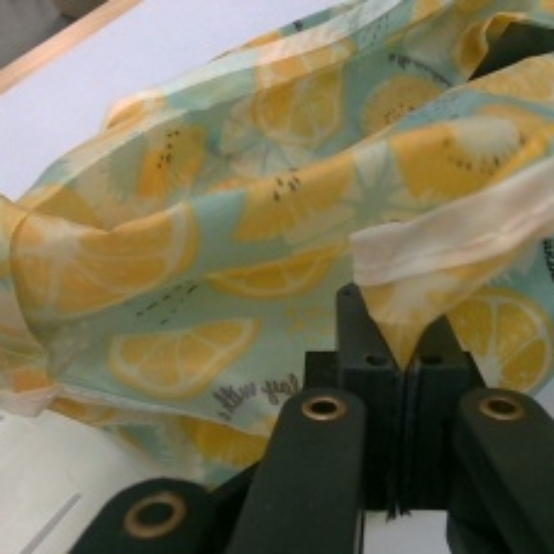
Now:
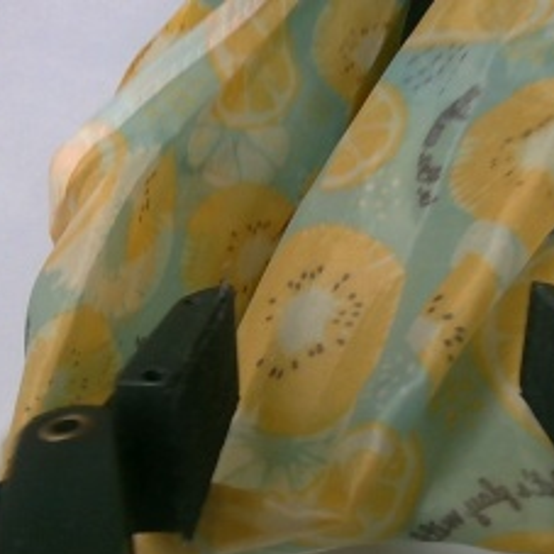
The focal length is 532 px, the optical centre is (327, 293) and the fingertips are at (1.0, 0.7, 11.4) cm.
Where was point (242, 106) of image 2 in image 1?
[283, 125]
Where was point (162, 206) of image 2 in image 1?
[183, 167]
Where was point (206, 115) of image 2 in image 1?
[242, 113]
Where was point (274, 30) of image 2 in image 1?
[317, 70]
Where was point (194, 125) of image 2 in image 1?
[227, 115]
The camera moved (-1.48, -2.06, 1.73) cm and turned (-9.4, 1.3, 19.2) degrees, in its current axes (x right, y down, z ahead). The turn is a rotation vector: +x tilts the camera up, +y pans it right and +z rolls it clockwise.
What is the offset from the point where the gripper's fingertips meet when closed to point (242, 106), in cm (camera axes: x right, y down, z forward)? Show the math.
Same point in image 1: (283, 125)
Lens distortion: small
Corrected for the turn = (283, 125) rotated by (9.4, -1.3, -19.2) degrees = (196, 52)
Shift in y = 52 - 106 = -54 px
Pixels from centre = 52 - 293 = -241 px
Depth = (focal length * move down - pixels from centre * move ahead) / shift = (532 * (-2.06) - (-241) * 1.73) / (-54) = (-1095.92 - (-416.93)) / (-54) = -678.99 / (-54) = 12.6 cm
Right of the camera = (x - centre x) * depth / focal length = (242 - 327) * 12.6 / 532 = -2.0 cm
Down from the camera = (y - centre y) * depth / focal length = (106 - 293) * 12.6 / 532 = -4.4 cm
Offset = (right, down, depth) - fingertips = (-2.0, -4.4, 12.6) - (1.0, 0.7, 11.4) = (-3.0, -5.1, 1.2) cm
If I closed now, would that point be between the fingertips? no
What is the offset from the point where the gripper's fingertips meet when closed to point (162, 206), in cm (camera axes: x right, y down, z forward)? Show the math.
Same point in image 1: (183, 167)
Lens distortion: small
Corrected for the turn = (183, 167) rotated by (9.4, -1.3, -19.2) degrees = (113, 132)
Shift in y = 132 - 206 = -74 px
Pixels from centre = 132 - 293 = -161 px
Depth = (focal length * move down - pixels from centre * move ahead) / shift = (532 * (-2.06) - (-161) * 1.73) / (-74) = (-1095.92 - (-278.53)) / (-74) = -817.39 / (-74) = 11.0 cm
Right of the camera = (x - centre x) * depth / focal length = (162 - 327) * 11.0 / 532 = -3.4 cm
Down from the camera = (y - centre y) * depth / focal length = (206 - 293) * 11.0 / 532 = -1.8 cm
Offset = (right, down, depth) - fingertips = (-3.4, -1.8, 11.0) - (1.0, 0.7, 11.4) = (-4.4, -2.5, -0.4) cm
If I closed now, would that point be between the fingertips? no
